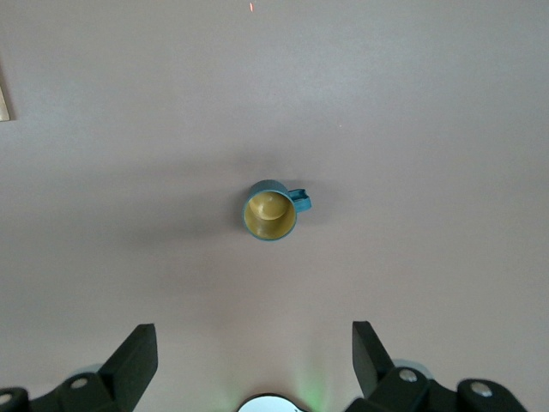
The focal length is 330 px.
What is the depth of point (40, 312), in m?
0.65
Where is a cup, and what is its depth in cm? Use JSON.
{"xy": [271, 209], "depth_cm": 57.9}
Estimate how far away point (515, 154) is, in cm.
57.1
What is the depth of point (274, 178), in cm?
57.9
